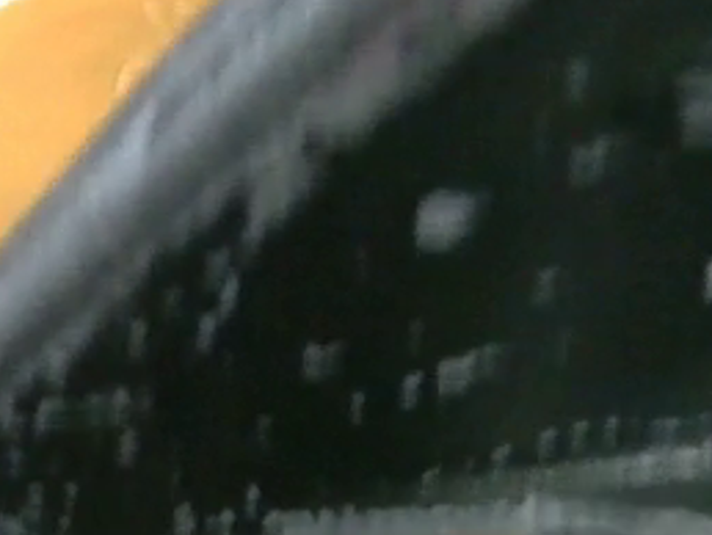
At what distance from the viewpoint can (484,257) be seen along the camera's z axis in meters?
0.041

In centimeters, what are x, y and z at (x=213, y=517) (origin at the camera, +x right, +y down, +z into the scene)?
(-0.7, 1.2, 4.9)

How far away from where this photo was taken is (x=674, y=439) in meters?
0.046

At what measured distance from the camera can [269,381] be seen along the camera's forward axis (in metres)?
0.045

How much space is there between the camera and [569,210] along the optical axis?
0.133 feet

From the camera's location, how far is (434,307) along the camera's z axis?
0.139 feet

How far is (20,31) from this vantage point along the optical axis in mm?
70

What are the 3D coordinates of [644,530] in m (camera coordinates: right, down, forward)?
(0.013, 0.012, 0.049)

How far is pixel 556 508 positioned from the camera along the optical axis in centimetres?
4.8

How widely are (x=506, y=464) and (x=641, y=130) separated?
1.5 cm

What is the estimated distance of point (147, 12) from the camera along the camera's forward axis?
7.2 cm

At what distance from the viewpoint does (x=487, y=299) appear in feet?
0.139

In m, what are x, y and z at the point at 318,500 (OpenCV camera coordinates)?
(-0.002, 0.010, 0.048)
